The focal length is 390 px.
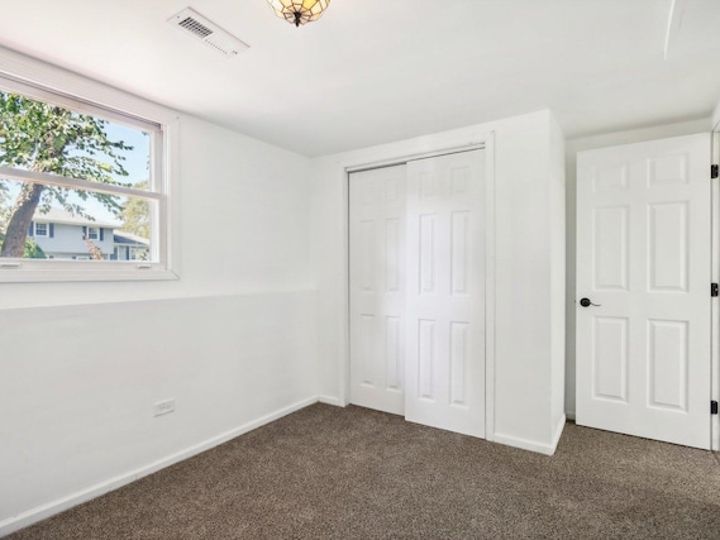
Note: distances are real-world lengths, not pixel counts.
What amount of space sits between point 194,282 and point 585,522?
264cm

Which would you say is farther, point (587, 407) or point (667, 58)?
point (587, 407)

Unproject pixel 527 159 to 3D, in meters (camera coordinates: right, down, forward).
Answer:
(1.13, -0.74, 2.65)

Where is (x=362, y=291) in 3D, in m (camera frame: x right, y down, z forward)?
(0.02, 0.20, 3.56)

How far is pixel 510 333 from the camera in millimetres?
2720

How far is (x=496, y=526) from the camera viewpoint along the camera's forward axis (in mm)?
1870

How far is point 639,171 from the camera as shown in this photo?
111 inches

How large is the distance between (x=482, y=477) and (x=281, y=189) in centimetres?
262

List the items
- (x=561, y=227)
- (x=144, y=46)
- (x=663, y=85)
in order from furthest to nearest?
(x=561, y=227) → (x=663, y=85) → (x=144, y=46)

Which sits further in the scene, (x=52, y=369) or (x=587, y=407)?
(x=587, y=407)

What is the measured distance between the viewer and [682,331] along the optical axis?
2.72 meters

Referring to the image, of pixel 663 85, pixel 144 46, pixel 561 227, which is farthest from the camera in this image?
pixel 561 227

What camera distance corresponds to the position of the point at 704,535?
5.88 ft

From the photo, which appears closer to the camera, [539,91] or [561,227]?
[539,91]

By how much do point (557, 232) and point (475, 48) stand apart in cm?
147

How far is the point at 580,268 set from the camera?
10.0 ft

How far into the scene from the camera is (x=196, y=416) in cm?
268

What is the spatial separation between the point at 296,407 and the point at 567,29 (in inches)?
126

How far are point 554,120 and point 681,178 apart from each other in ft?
3.15

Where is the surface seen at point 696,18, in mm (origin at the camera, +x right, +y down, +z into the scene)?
(1391, -1040, 1620)

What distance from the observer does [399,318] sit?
3364mm

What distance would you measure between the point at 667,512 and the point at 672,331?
1288mm

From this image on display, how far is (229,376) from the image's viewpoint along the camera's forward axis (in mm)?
2902
